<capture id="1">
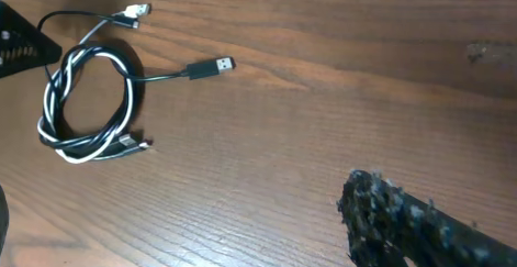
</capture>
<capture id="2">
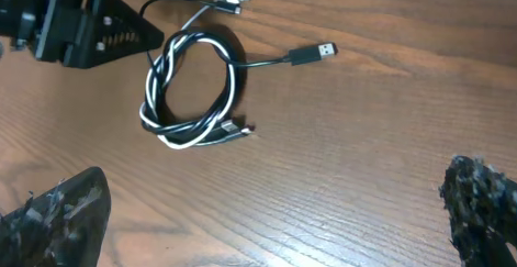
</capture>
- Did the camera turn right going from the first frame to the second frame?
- No
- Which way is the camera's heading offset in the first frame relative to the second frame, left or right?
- Right
